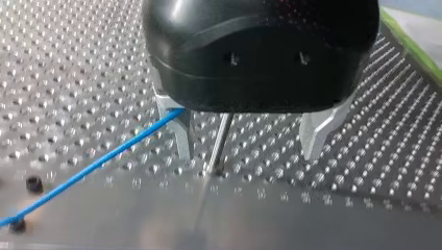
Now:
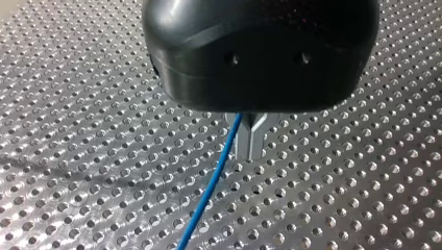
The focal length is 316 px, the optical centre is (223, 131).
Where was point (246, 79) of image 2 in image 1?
on the gripper
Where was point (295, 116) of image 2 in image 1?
hidden
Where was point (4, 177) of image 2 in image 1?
out of view
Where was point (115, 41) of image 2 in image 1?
out of view
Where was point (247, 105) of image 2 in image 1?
on the gripper
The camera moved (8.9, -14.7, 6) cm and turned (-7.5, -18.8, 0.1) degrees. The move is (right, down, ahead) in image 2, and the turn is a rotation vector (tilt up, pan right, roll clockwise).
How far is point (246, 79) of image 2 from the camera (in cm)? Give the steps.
Same point in image 1: it moves with the camera, so can't triangulate
Depth by eye ≈ 8.4 cm
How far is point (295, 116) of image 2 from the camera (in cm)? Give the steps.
Same point in image 1: hidden, so can't triangulate
Depth by eye ≈ 33.1 cm
